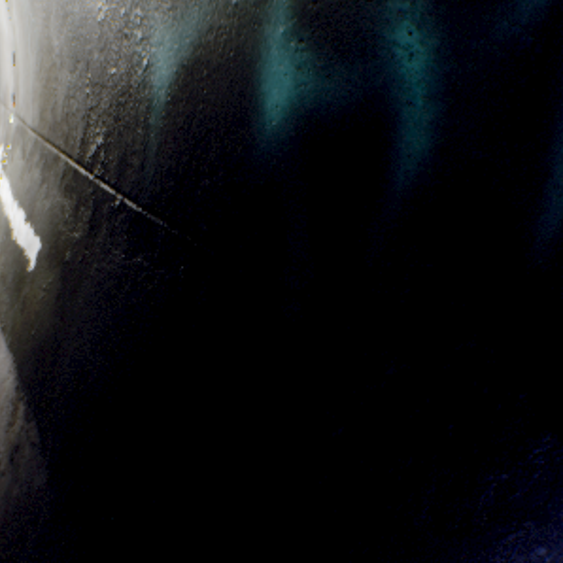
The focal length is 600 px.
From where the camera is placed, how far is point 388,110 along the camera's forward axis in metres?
1.28

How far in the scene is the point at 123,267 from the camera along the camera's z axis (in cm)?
180

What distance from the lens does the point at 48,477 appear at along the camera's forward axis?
75.3 inches

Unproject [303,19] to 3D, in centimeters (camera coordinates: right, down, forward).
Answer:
(3, -52, 130)

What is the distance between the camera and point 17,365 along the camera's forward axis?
2.39 meters

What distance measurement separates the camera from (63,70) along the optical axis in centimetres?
242

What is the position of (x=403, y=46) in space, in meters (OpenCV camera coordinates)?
(0.21, -0.43, 1.23)

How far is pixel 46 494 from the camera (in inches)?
74.5

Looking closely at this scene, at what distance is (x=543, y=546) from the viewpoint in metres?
1.55

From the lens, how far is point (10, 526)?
6.65 ft

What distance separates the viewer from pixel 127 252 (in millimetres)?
1795

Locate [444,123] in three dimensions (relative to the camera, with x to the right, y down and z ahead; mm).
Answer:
(297, -291, 1241)
